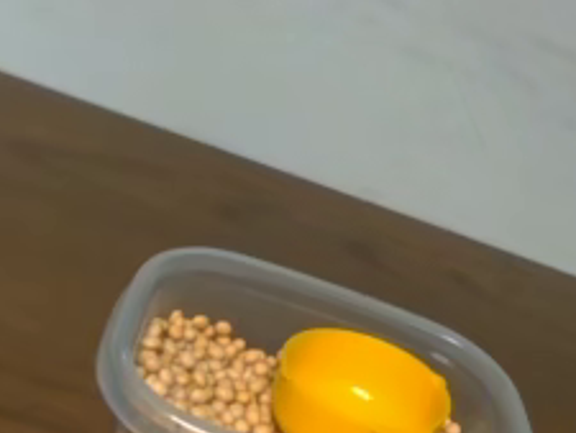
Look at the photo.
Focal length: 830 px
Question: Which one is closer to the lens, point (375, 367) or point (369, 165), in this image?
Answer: point (375, 367)

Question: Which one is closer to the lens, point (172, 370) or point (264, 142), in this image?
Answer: point (172, 370)

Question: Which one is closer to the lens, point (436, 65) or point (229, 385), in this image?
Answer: point (229, 385)

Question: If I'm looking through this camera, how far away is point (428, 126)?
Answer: 617 mm

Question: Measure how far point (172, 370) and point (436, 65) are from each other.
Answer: 372 mm

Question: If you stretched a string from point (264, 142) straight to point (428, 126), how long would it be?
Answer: 121 mm

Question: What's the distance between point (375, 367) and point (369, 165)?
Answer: 327 mm

